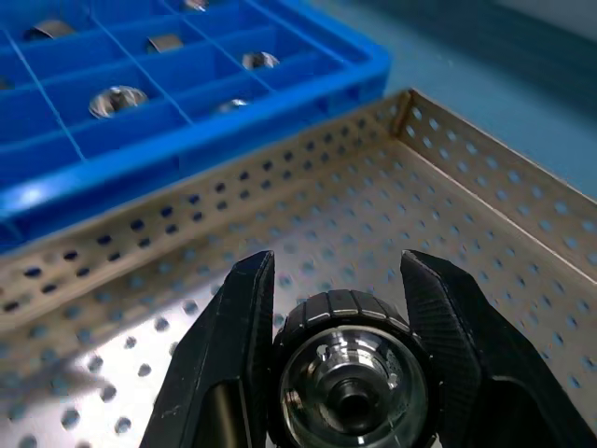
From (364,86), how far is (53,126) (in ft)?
0.656

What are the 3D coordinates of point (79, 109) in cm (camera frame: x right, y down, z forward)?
(-13.9, -7.5, 23.7)

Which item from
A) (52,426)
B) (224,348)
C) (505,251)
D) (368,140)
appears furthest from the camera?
(368,140)

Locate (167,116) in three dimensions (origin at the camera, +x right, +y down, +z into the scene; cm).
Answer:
(-7.8, -6.7, 22.7)

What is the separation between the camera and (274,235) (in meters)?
0.216

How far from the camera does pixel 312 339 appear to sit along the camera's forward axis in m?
0.074

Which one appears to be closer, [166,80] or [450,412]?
[450,412]

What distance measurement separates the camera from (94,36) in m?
0.268

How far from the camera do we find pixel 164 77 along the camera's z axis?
262 millimetres

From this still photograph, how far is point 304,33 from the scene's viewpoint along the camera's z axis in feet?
0.926

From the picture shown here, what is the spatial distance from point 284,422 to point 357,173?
20.1cm

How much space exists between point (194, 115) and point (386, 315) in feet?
0.666

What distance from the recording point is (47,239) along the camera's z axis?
0.152 metres

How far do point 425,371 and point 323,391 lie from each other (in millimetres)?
20

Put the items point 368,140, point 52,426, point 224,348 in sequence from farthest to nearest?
1. point 368,140
2. point 52,426
3. point 224,348

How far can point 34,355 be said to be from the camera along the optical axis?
0.543ft

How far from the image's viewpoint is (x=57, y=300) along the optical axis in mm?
173

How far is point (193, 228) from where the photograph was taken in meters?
0.204

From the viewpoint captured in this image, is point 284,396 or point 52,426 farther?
point 52,426

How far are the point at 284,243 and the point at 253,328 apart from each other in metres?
0.150

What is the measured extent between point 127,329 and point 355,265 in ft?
0.400

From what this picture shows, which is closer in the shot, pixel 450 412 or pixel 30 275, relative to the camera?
pixel 450 412

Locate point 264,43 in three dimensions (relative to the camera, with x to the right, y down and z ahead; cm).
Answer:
(-2.4, -14.7, 29.6)
